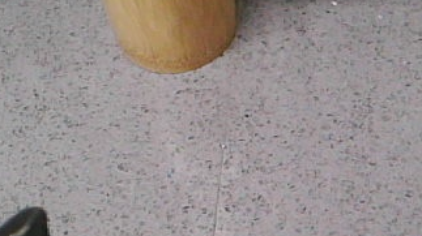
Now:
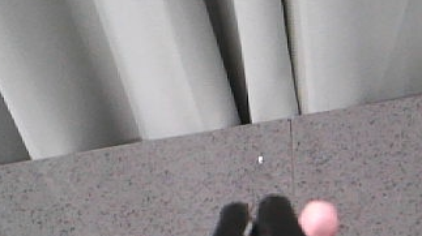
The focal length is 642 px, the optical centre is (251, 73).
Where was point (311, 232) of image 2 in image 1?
moved
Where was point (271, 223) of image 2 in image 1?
on the gripper
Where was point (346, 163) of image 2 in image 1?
out of view
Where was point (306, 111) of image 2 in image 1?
out of view
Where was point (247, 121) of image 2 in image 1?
out of view
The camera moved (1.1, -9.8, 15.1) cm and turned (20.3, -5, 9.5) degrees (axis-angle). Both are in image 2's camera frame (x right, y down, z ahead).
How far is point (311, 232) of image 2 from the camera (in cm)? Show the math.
In image 1: it moved, so can't triangulate
Depth ~ 14.1 cm
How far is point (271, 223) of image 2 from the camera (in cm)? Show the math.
In image 1: it moves with the camera, so can't triangulate
Depth ~ 10.1 cm
